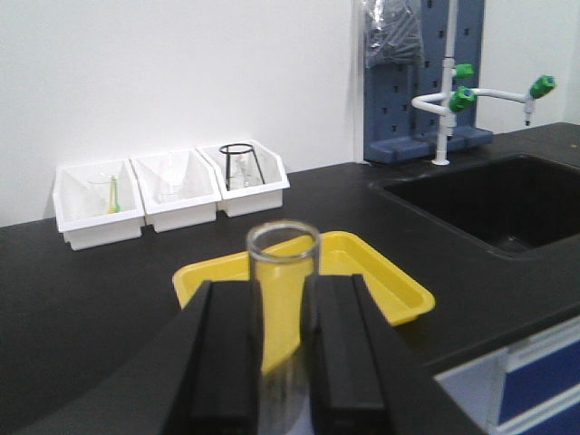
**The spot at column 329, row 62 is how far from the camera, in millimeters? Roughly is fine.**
1183 mm from the camera.

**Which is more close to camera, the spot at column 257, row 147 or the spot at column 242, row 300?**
I'd say the spot at column 242, row 300.

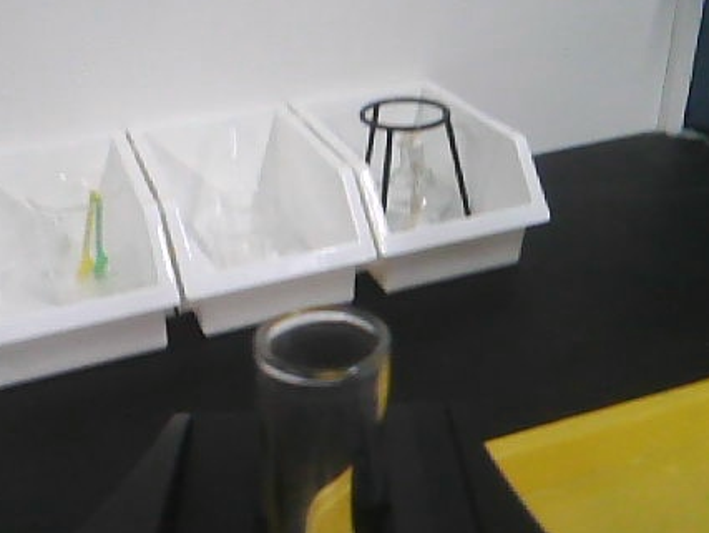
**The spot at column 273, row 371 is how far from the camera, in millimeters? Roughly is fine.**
101 mm from the camera.

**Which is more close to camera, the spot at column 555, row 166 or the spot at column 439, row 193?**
I'd say the spot at column 439, row 193.

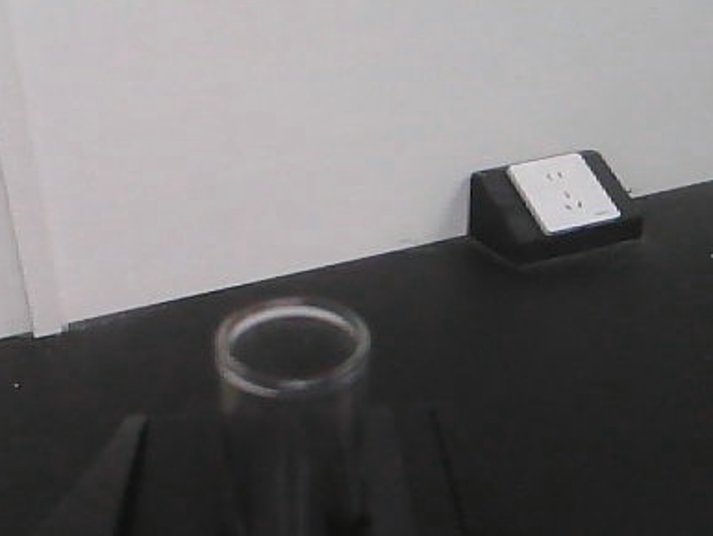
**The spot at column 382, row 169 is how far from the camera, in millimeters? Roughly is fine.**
874 mm from the camera.

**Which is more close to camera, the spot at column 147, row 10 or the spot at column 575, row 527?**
I'd say the spot at column 575, row 527.

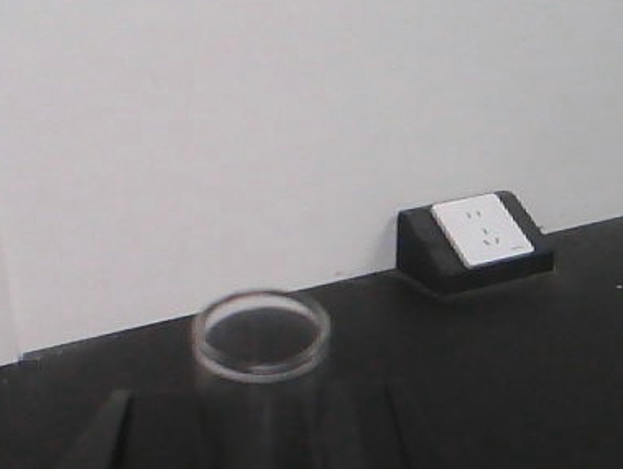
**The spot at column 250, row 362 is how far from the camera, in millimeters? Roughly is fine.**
95 mm from the camera.

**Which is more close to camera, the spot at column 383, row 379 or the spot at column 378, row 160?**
I'd say the spot at column 383, row 379.

